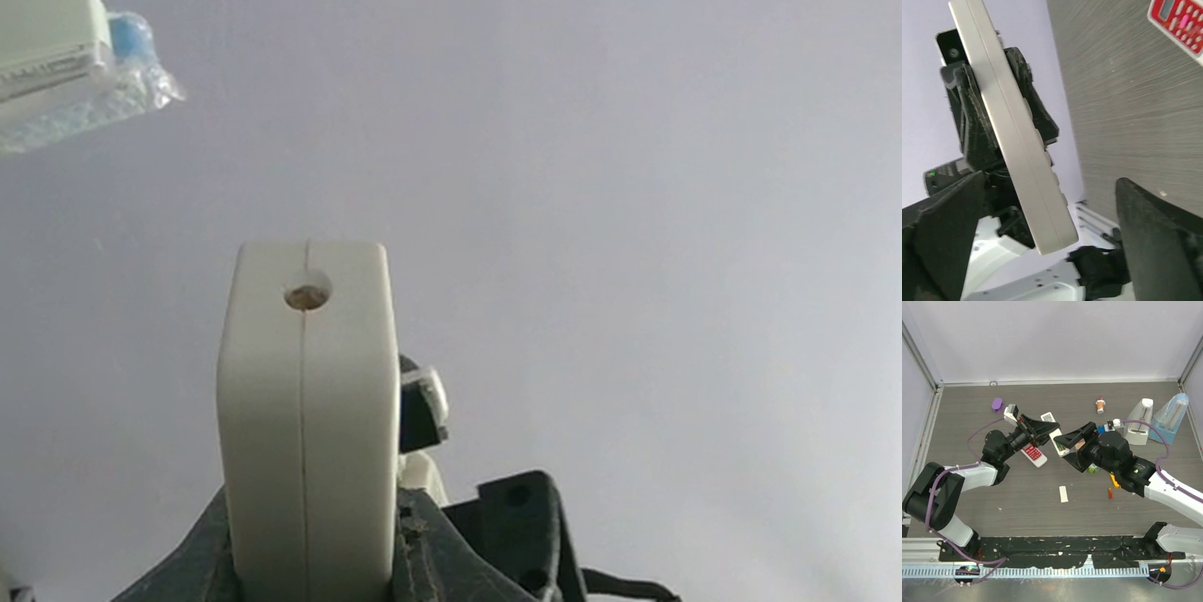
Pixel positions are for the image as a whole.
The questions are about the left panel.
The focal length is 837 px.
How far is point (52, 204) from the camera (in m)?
0.701
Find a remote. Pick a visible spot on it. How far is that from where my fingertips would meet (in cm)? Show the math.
Where the fingertips would meet: at (327, 500), depth ~ 14.9 cm
Remote: at (305, 453), depth ~ 9.2 cm
Ahead = object depth - fingertip depth = 9.2 - 14.9 = -5.7 cm
Right of the fingertips ~ -0.1 cm
Down from the fingertips ~ -1.2 cm
Total distance = sqrt(ahead**2 + right**2 + down**2) = sqrt((-5.7)**2 + (-0.1)**2 + (-1.2)**2) = 5.8 cm
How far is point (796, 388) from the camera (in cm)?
83.8
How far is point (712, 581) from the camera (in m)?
0.881
